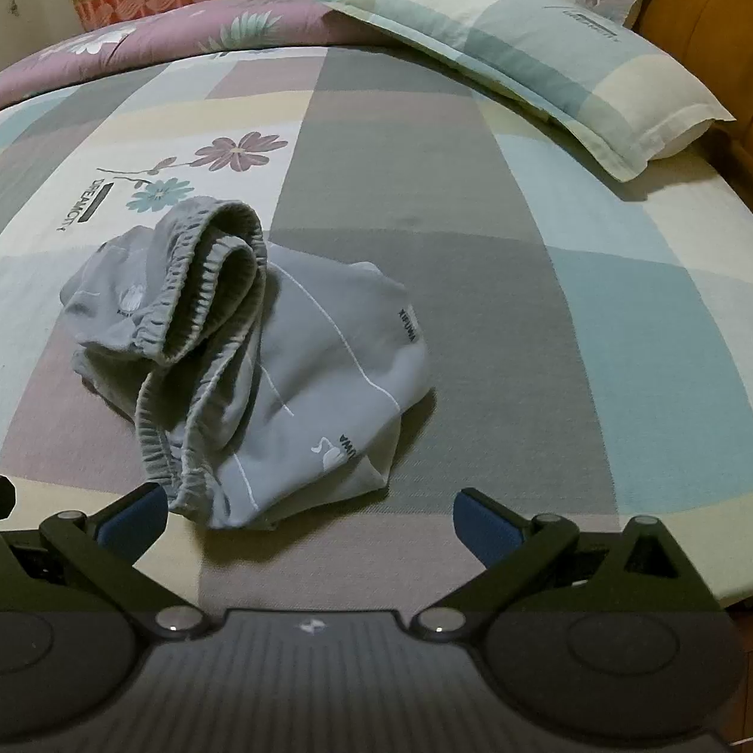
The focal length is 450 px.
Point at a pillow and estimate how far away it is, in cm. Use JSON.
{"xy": [627, 101], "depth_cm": 35.7}
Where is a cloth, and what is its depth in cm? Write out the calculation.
Pixel: (266, 371)
Edge pixels: (136, 437), (381, 273)
Apparent size = √((381 - 136)² + (437 - 273)²) = 295 px
True size ≈ 15.2 cm
Distance from the camera = focal length × true size / apparent size = 450 × 15.2 / 295 = 23.2 cm
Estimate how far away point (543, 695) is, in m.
0.038
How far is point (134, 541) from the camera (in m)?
0.105
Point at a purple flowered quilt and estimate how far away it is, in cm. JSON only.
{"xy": [223, 25], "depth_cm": 69.8}
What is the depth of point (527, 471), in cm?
23.5
